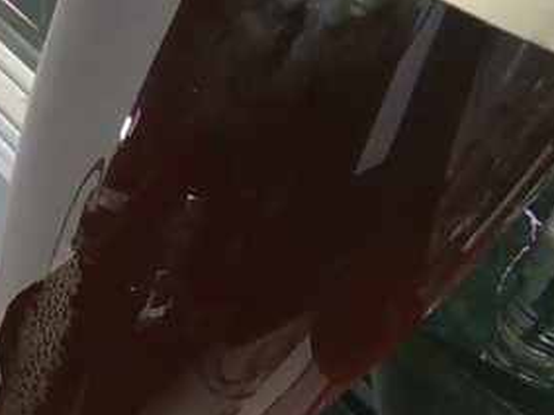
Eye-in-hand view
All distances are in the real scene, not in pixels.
Straight-line distance, pixel column 139, row 243 to pixel column 186, row 382: 0.021 metres.
In this photo, of pixel column 451, row 77 and pixel column 186, row 382, the one closer to the camera is pixel column 451, row 77.
The camera sees pixel column 421, row 400 at a depth of 0.128 metres.
